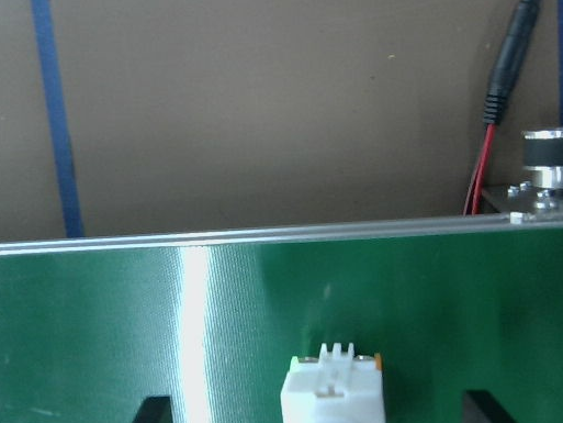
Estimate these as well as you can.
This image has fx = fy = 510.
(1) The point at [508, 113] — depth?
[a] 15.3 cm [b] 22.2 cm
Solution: [b] 22.2 cm
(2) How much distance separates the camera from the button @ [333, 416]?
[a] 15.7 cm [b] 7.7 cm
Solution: [a] 15.7 cm
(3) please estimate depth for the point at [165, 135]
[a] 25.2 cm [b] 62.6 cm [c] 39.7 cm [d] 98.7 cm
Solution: [a] 25.2 cm
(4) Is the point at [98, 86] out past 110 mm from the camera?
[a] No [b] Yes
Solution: [b] Yes
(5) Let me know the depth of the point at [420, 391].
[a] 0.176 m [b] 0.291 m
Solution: [a] 0.176 m
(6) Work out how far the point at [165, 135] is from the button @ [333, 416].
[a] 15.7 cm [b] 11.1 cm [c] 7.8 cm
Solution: [a] 15.7 cm
